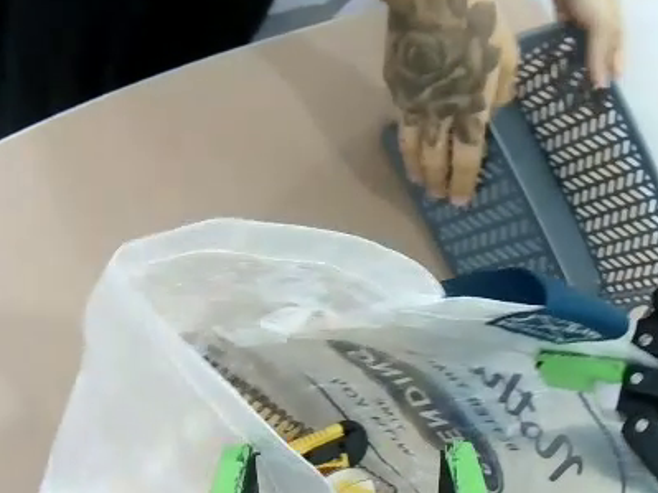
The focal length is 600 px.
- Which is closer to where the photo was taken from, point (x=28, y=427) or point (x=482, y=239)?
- Point (x=28, y=427)
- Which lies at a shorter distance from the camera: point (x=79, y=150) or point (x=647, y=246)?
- Point (x=79, y=150)
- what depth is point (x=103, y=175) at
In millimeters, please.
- Around 411 mm
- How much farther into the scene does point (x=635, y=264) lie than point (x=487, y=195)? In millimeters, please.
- Around 130 mm
